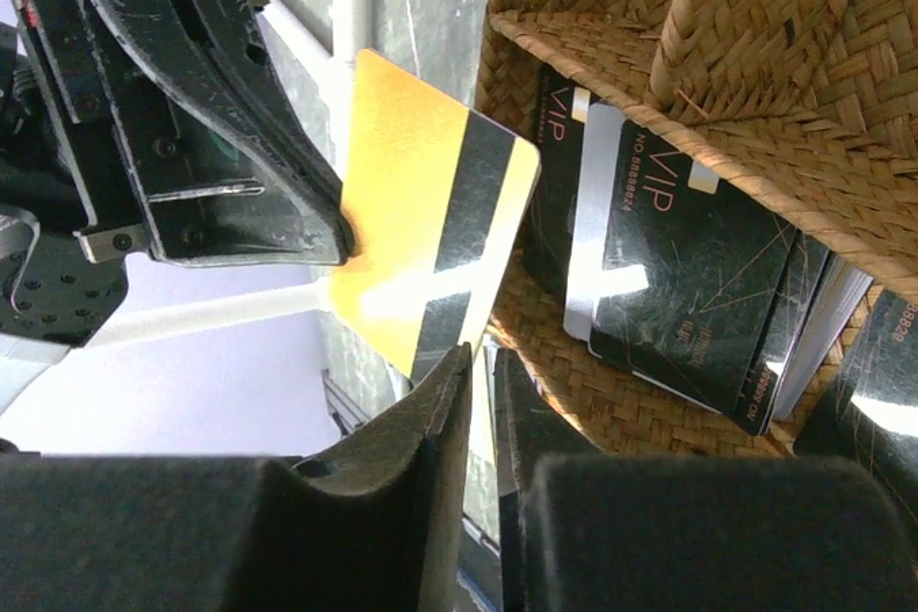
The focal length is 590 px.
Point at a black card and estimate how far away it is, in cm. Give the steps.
Pixel: (691, 232)
Edges: (608, 244), (771, 299)
Span in pixels = √((771 - 608)² + (299 - 244)²) = 172 px
Physical span ≈ 5.4 cm
Depth = focal length × physical span / span in pixels = 590 × 5.4 / 172 = 18.5 cm
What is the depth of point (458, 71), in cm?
34.6
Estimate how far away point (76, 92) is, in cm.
18.0
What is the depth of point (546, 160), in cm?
22.0
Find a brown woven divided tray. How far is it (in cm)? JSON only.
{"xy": [856, 82], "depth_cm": 15.2}
